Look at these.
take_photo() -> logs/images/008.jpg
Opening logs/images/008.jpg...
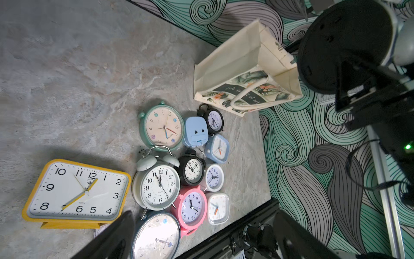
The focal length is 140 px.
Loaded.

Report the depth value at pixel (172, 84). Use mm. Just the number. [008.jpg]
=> 489
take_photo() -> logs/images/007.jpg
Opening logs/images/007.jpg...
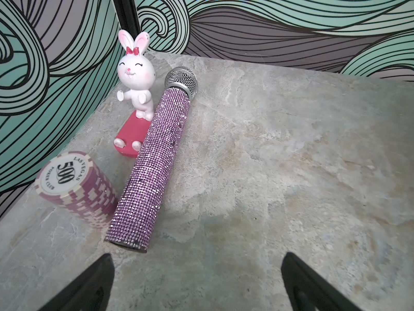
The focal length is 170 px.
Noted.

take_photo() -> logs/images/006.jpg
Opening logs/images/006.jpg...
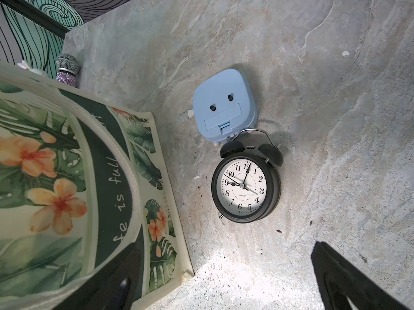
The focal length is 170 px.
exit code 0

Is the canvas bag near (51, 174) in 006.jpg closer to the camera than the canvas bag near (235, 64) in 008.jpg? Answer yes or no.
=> Yes
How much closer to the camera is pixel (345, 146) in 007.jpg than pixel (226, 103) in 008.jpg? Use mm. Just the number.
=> 332
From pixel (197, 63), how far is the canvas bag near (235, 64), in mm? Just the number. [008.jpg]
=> 218
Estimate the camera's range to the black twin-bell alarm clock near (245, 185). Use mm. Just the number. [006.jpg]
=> 224
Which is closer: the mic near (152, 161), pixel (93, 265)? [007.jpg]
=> pixel (93, 265)
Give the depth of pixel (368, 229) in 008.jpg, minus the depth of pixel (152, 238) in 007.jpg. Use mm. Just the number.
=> 402
